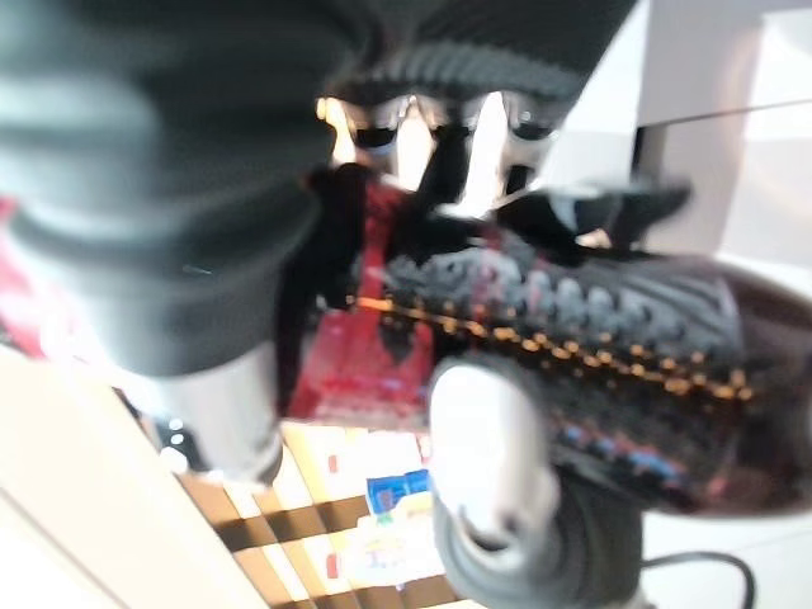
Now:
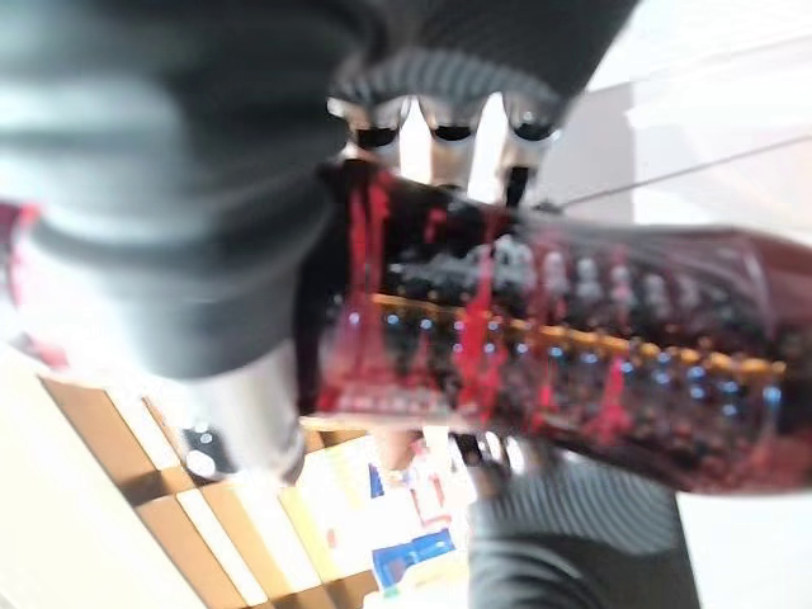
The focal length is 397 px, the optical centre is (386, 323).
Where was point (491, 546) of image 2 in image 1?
[546, 484]
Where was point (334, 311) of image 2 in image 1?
moved
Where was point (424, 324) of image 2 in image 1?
moved
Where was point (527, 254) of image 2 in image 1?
moved
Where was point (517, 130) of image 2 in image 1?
on the gripper
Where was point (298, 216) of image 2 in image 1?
on the gripper
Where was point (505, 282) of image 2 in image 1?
moved
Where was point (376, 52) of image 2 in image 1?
on the gripper
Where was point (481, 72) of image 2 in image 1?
on the gripper
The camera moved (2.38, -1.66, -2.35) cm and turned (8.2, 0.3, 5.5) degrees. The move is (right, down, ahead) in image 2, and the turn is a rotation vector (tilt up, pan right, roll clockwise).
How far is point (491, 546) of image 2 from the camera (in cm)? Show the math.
Match in image 1: (546, 484)
Lens distortion: small
Corrected for the turn = (546, 484) rotated by (-8.2, -0.3, -5.5) degrees = (573, 536)
Shift in x = 573 - 491 = 82 px
Pixels from centre = 573 - 386 = 187 px
Depth = (focal length * move right - pixels from centre * move ahead) / shift = (397 * 2.38 - 187 * (-2.35)) / 82 = (944.86 - (-439.45)) / 82 = 1384.31 / 82 = 16.9 cm
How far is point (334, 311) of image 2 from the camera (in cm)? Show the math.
Match in image 1: it moved, so can't triangulate
Depth by eye ~ 8.3 cm
